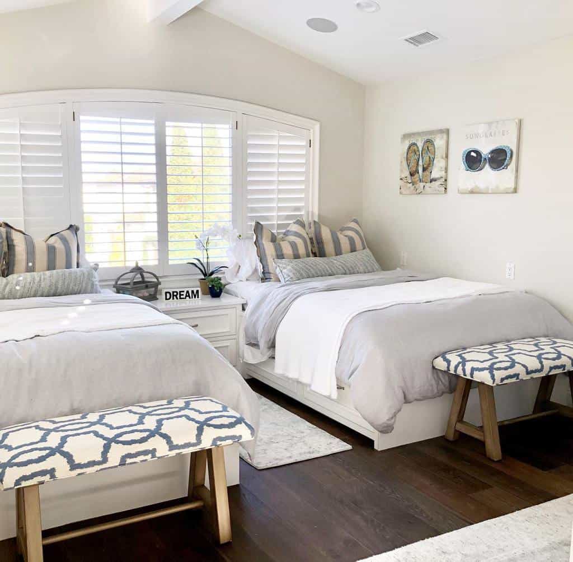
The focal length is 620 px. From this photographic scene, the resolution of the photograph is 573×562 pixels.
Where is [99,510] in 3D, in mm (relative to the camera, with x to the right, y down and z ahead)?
(-731, 896, 2404)

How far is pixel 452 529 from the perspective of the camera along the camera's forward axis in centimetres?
233

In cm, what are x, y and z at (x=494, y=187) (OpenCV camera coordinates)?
(135, -60, 399)

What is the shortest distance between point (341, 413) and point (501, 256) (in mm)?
1555

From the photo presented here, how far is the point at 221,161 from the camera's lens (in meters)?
4.48

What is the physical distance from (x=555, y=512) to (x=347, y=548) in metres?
0.88

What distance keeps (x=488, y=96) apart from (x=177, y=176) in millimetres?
2160

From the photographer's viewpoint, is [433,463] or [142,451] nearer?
[142,451]

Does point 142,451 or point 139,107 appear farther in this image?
point 139,107

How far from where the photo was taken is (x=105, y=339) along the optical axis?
2.47 metres

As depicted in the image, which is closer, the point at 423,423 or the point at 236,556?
the point at 236,556

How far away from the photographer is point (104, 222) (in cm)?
413

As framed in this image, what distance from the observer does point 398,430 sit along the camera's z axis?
3.11 metres

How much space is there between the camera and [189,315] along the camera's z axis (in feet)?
13.0

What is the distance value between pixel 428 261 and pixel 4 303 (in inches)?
114

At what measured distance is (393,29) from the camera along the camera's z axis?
393 centimetres

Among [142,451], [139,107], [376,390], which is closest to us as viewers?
[142,451]

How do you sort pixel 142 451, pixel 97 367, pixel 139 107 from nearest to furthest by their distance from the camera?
pixel 142 451, pixel 97 367, pixel 139 107

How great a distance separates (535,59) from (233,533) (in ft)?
10.4

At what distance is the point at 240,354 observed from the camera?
13.6ft

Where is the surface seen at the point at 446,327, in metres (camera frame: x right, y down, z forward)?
(0.82, 0.24, 3.17)

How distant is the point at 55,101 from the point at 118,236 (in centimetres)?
94

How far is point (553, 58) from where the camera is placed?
3602mm
